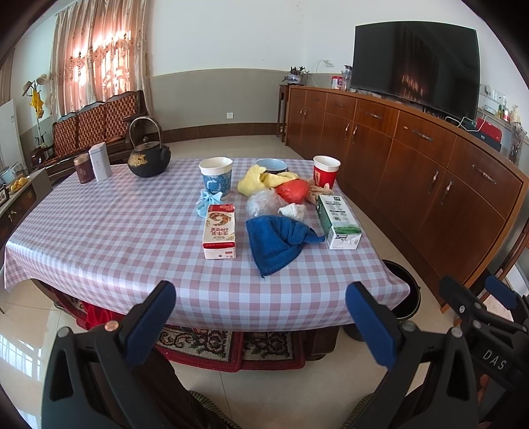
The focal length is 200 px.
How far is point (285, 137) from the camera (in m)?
2.314
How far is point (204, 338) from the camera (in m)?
0.517
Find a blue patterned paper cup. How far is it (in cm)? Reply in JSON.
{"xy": [215, 170], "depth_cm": 40.3}
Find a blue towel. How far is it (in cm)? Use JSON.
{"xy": [278, 239], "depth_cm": 31.8}
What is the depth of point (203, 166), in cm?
42.8
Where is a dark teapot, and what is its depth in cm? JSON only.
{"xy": [149, 158], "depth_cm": 51.7}
